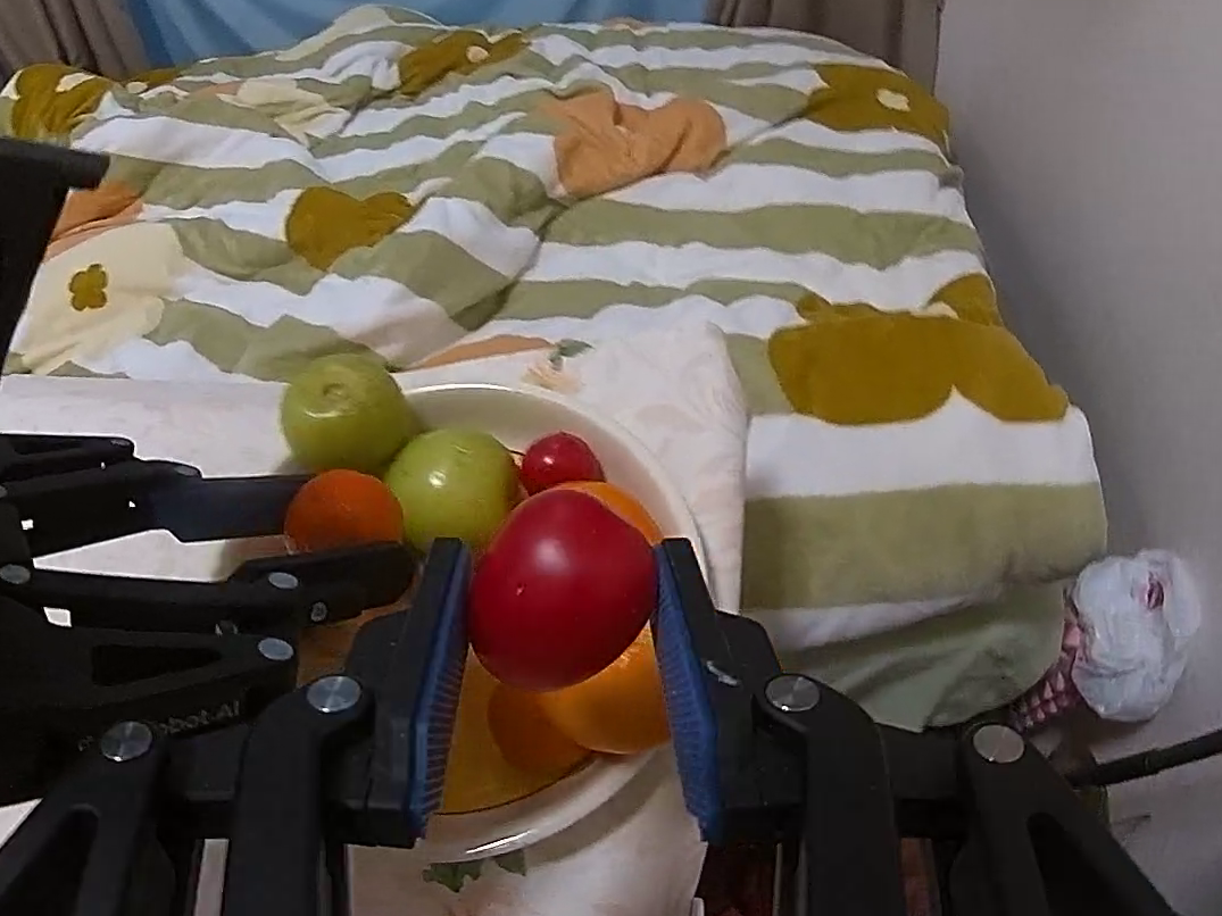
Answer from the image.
Question: Edge to edge, how wide is the red tomato near x=564, y=586?
Answer: roughly 27 millimeters

Question: Which one is deeper in the image, the red fruit near x=557, y=459 or the red tomato near x=564, y=586?
Answer: The red fruit, by depth.

Question: depth from camera for the green-striped quilt
Answer: Estimated at 823 millimeters.

Question: In the actual world, the green-striped quilt near x=399, y=186 is how far from the red fruit near x=557, y=459?
Answer: The distance is about 645 millimeters.

